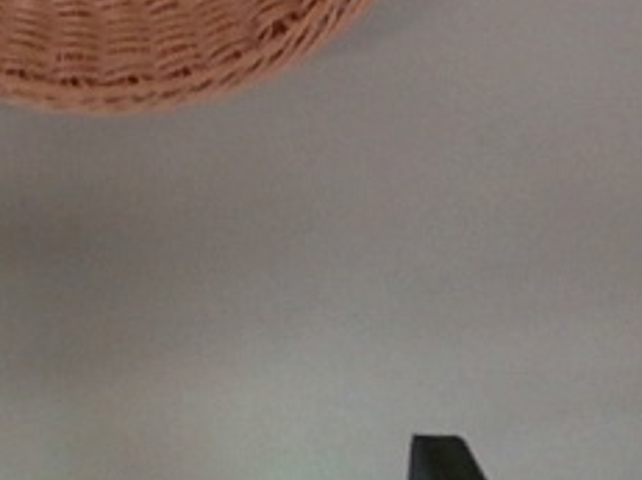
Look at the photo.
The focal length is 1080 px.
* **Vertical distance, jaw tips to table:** 35 cm.
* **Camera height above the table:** 47 cm.
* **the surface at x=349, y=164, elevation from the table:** 0 cm.
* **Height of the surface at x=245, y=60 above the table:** 5 cm.
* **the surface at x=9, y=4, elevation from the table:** 2 cm.
